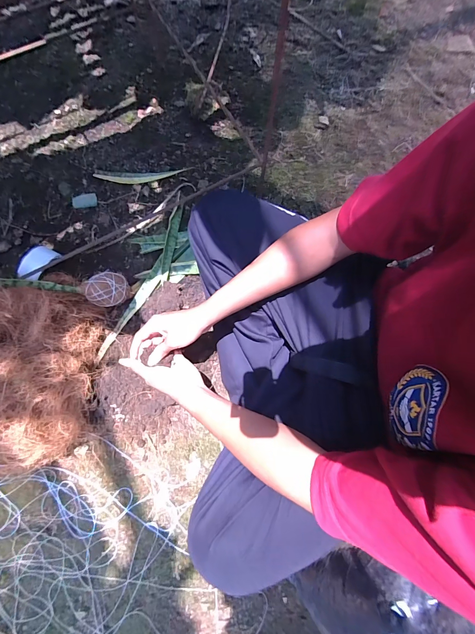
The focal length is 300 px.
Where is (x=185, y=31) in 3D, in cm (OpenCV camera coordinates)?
(-15.1, -82.6, 86.5)

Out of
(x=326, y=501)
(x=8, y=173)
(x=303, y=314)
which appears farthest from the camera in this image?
(x=8, y=173)

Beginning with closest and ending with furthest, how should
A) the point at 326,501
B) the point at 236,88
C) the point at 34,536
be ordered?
the point at 326,501 < the point at 34,536 < the point at 236,88

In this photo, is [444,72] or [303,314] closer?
[303,314]

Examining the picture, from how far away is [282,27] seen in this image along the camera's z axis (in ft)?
2.902

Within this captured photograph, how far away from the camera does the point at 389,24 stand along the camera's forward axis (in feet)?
2.985

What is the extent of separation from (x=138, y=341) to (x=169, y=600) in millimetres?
457

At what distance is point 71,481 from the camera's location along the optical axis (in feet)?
1.855

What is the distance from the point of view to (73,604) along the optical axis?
0.519 meters

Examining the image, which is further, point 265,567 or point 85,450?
point 85,450

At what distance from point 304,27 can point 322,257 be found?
90.1 cm

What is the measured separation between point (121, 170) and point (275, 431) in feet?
2.289

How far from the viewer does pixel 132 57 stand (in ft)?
2.678

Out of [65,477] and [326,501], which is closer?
[326,501]

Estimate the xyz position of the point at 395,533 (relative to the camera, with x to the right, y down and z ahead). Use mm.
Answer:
(125, 170, 236)

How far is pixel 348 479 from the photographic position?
293mm

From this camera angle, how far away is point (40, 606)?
0.512 metres

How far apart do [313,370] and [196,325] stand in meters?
0.189

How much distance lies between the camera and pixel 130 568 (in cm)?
53.0

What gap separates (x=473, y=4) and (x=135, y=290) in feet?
4.547

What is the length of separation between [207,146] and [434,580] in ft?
2.870

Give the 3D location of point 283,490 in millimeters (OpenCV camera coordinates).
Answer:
(52, 196, 338)

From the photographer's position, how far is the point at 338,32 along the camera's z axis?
880 millimetres
